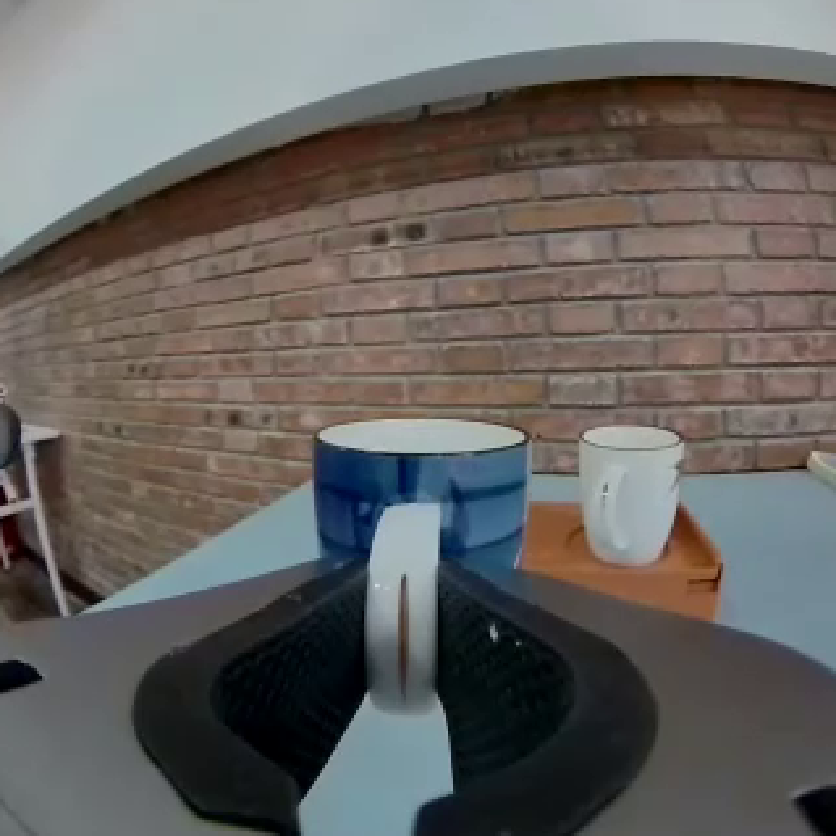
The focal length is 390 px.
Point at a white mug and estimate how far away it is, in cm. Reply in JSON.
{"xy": [627, 465], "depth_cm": 23.3}
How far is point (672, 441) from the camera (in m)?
0.255
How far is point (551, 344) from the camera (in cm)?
62.5
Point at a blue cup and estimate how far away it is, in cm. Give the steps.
Pixel: (470, 470)
Edge pixels: (316, 487), (526, 494)
Size in the image = √((526 − 316)² + (494 − 487)²) = 210 px
True size ≈ 6.7 cm
Depth = focal length × true size ÷ size in the image = 390 × 6.7 ÷ 210 = 12.4 cm
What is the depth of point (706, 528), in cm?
38.6
